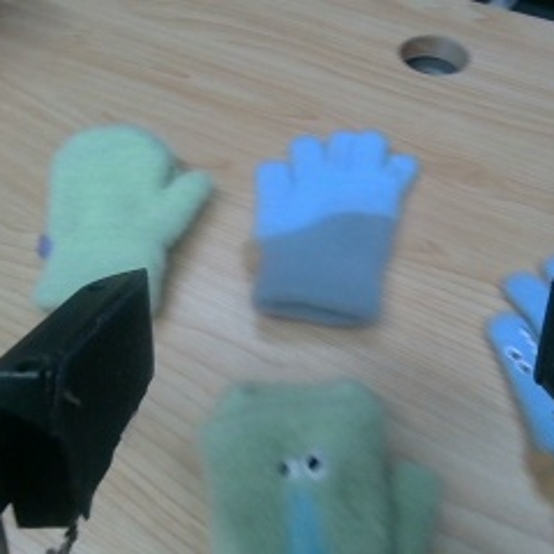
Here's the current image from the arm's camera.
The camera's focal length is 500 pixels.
Question: Is the blue-and-grey knitted glove small enough across to fit a 10 centimeters opening?
Answer: yep

